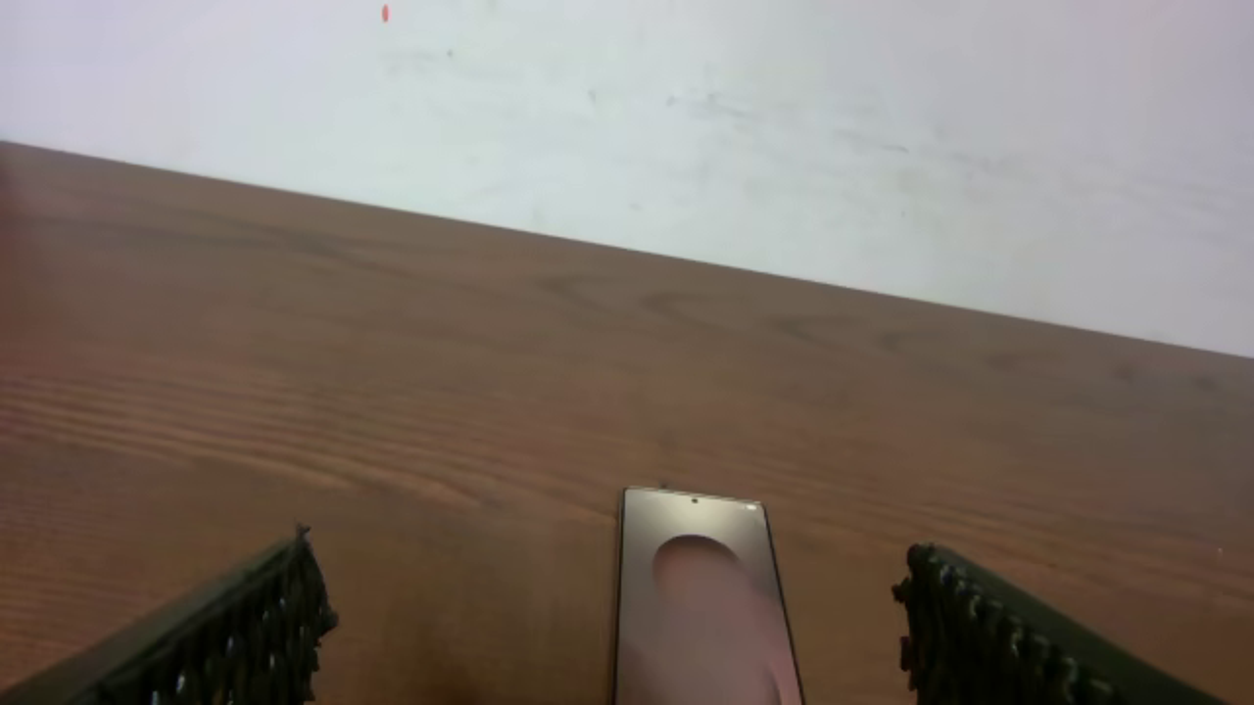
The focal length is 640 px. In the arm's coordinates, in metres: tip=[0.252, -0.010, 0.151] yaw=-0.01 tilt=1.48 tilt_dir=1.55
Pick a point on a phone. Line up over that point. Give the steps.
Phone: pixel (700, 608)
Going straight down, the gripper lands: below the picture
Gap right in the picture ≈ 0.062 m
Gap up in the picture ≈ 0.120 m
Picture right, in the arm's axes = (cos(yaw), sin(yaw)) = (cos(-0.01), sin(-0.01)) = (1.000, -0.010)
Picture up, in the arm's axes = (-sin(yaw), cos(yaw)) = (0.010, 1.000)
Move = gap right · picture right + gap up · picture up = 0.062 · (1.000, -0.010) + 0.120 · (0.010, 1.000) = (0.063, 0.119) m
Target = tip + move = (0.252, -0.010) + (0.063, 0.119) = (0.315, 0.109) m
Distance to move = √(0.063² + 0.119²) = 0.135 m
Lined up already (within 0.02 m)? 0.135 ≥ 0.02, so no
